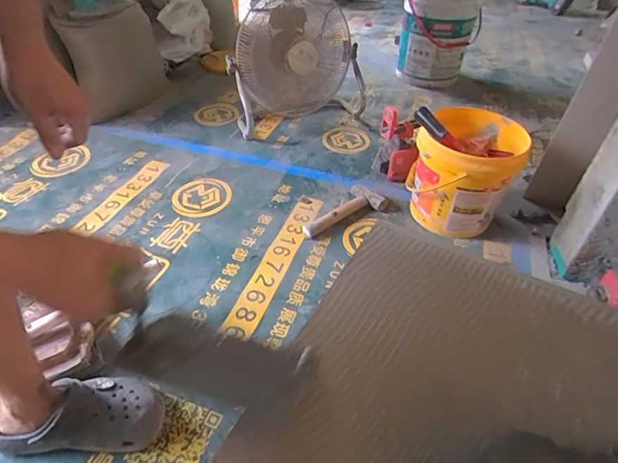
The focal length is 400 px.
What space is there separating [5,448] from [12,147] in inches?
39.53

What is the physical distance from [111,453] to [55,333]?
23.7cm

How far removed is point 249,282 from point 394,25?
1.775 m

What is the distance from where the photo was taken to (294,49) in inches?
46.71

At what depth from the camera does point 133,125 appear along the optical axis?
1365 millimetres

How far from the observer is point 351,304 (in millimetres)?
422

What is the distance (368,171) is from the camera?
3.973ft

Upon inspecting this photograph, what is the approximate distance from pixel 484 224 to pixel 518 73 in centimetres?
112.9

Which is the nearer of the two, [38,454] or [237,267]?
[38,454]

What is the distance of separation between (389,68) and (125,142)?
1123mm

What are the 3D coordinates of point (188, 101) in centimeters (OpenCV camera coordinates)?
(-47.9, -51.7, 158.5)

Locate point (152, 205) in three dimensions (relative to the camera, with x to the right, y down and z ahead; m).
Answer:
(-0.421, -0.071, 1.078)

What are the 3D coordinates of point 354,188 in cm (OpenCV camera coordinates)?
(13.0, -12.3, 113.0)

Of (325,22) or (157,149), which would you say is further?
(325,22)

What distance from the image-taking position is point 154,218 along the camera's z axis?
40.88 inches

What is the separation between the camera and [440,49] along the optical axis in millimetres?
1455

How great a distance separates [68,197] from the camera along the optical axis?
1.097 metres

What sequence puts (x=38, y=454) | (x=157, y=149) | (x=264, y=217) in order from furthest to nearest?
(x=157, y=149)
(x=264, y=217)
(x=38, y=454)

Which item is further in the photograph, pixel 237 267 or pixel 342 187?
pixel 342 187

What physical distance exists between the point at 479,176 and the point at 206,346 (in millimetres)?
711

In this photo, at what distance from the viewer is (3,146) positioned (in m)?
1.257

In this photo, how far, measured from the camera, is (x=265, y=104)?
1331 mm

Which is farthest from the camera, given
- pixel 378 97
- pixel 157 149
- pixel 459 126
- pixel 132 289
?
pixel 378 97
